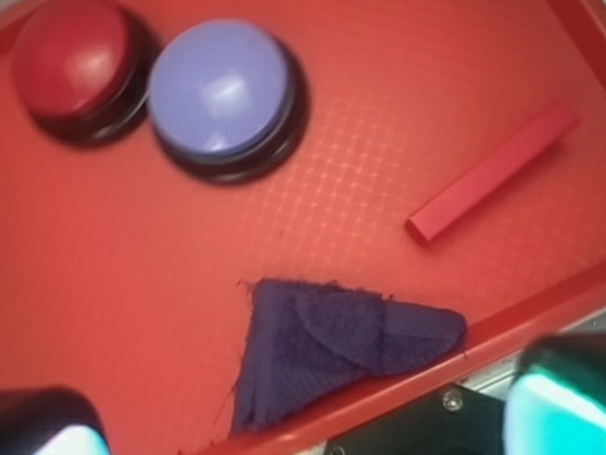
Prompt: what is distance of the spot at (75, 374) to the camera
Response: 27.6 centimetres.

Prompt: what is distance of the spot at (597, 8) to the camera
Response: 25.1 centimetres.

Prompt: what is distance of the spot at (389, 42) to the camera
Response: 28.2 centimetres.

Prompt: what is distance of the spot at (186, 151) to the camera
Response: 26.0 centimetres.

Prompt: what is distance of the spot at (318, 84) to the camera
Response: 28.3 centimetres.

Prompt: what is distance of the spot at (322, 368) to the camera
Response: 24.3 centimetres.

Prompt: Estimate the distance from the camera to the spot at (211, 145).
Response: 25.6 centimetres.

